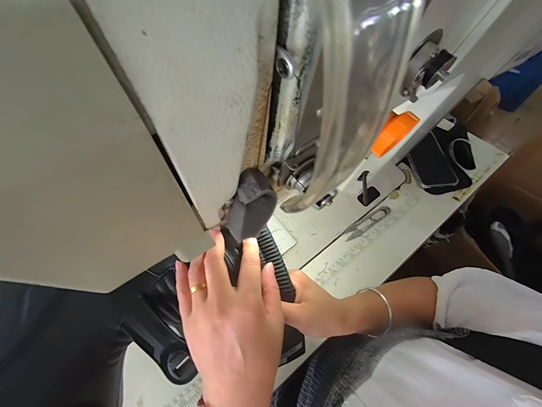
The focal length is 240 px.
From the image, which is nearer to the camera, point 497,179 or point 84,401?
point 84,401

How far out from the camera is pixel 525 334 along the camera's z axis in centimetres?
21.6

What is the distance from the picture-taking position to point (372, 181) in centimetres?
53.0

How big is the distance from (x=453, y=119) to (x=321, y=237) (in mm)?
1078

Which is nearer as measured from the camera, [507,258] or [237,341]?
[237,341]

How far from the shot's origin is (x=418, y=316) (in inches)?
12.53

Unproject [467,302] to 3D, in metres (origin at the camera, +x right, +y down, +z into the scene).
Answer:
(0.262, 0.132, 0.319)

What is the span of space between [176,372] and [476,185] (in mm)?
646

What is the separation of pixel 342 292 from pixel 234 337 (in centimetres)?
27.3

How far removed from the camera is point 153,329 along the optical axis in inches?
9.09

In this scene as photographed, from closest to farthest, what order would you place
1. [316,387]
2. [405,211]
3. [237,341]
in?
[237,341] < [316,387] < [405,211]

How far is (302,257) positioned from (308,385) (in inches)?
9.07

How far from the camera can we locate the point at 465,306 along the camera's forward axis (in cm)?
31.5

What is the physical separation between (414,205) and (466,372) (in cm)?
35.7

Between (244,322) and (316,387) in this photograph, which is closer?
(244,322)

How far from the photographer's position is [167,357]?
22.6 centimetres

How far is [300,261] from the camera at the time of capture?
0.443 m

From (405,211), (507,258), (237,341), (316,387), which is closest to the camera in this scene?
(237,341)

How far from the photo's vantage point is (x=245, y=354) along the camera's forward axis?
195 millimetres

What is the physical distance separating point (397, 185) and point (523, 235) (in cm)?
99.2

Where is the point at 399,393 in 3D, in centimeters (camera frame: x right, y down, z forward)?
(12.6, 18.6, 23.4)

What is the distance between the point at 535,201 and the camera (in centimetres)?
98.7

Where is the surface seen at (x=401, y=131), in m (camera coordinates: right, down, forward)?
(0.056, -0.031, 0.103)
